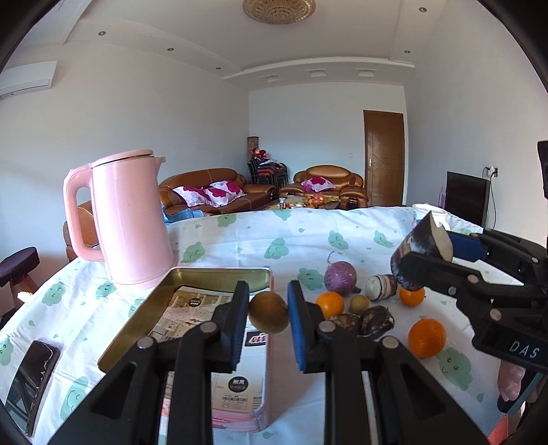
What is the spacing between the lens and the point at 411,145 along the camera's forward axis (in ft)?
10.469

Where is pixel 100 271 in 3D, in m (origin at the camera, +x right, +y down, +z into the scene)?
(-0.351, 0.078, 0.329)

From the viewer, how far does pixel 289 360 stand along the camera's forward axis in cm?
18.6

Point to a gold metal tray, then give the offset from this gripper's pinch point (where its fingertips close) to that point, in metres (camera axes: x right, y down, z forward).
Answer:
(178,277), offset (-0.135, 0.031, 0.161)

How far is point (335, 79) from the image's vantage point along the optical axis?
3335 mm

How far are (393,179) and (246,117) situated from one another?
3543mm

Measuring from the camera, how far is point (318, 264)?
0.378 meters

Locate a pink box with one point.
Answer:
(240, 394)

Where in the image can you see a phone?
[33, 373]

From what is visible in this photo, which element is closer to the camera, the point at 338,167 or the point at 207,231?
the point at 207,231

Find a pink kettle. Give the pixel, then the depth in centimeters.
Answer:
[132,219], 28.5 centimeters

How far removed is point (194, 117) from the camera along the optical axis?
2.946 meters

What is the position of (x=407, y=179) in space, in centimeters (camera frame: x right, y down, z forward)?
(292.7, -115.8, 359.5)

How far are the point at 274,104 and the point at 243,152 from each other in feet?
4.462

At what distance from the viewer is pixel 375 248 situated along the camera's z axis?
429 millimetres

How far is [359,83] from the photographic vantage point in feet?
10.735

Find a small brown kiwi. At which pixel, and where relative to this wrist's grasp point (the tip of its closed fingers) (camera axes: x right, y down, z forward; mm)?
[268, 312], offset (0, 8, -21)

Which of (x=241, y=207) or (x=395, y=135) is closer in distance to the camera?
(x=241, y=207)

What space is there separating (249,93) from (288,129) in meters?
1.383

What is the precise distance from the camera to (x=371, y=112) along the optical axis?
11.254ft

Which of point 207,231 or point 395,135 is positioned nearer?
point 207,231

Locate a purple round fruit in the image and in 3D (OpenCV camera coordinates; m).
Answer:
[340,277], at (0.096, 0.058, 0.265)

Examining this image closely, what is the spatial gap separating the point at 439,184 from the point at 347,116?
7.838 feet
